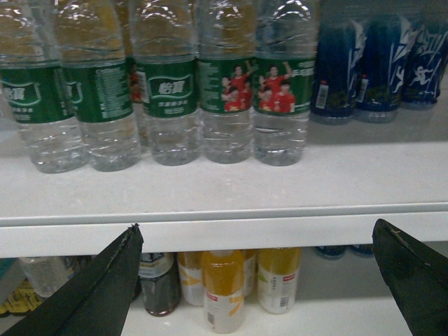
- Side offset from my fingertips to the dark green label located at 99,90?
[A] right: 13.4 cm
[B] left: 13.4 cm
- B
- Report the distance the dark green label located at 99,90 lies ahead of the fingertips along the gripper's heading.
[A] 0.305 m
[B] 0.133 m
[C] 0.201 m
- C
